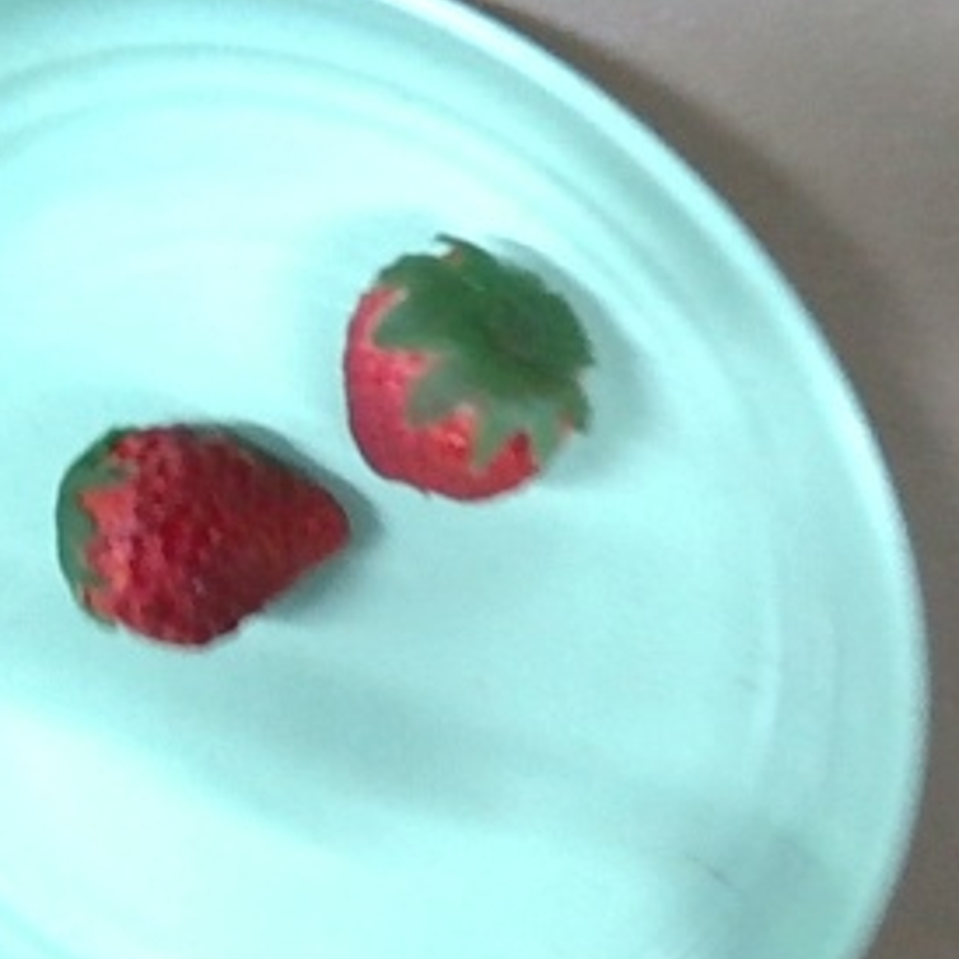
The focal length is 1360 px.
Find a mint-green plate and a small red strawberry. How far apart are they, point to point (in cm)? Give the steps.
Mint-green plate: pixel (50, 180), depth ≈ 18.2 cm
Small red strawberry: pixel (180, 519), depth ≈ 17.9 cm
Gap in the image plane ≈ 5.0 cm
Depth gap = 18.2 − 17.9 = 0.3 cm
Distance = √(gap in the image plane² + depth gap²) = √(5.0² + 0.3²) = 5.0 cm
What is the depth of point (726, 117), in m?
0.172
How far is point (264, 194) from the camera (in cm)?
18.0
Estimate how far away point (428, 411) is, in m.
0.164
